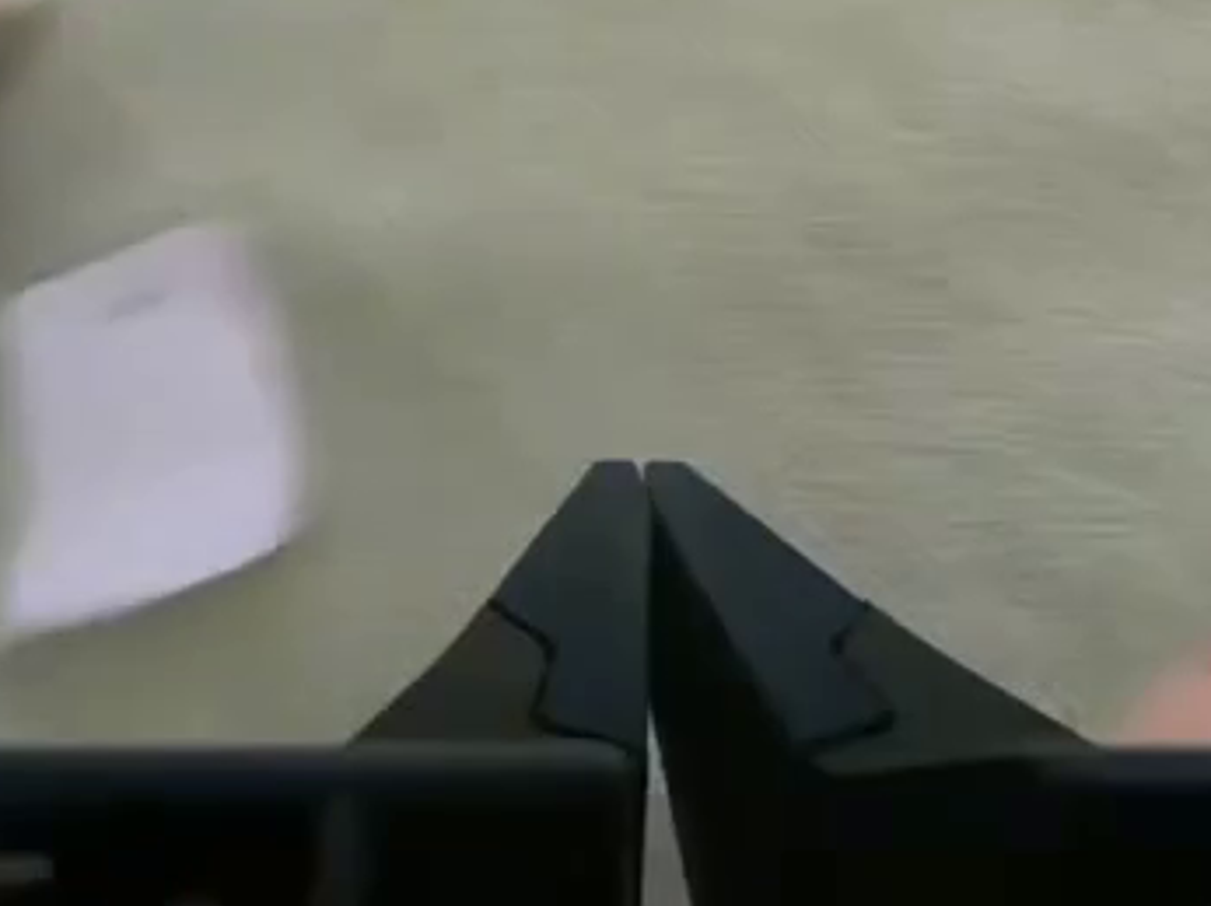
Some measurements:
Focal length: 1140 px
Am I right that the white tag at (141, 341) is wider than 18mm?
Yes.
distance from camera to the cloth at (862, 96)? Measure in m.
0.18m.
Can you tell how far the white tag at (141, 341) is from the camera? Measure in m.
0.18m.
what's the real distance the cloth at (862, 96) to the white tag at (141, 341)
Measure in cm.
12cm.
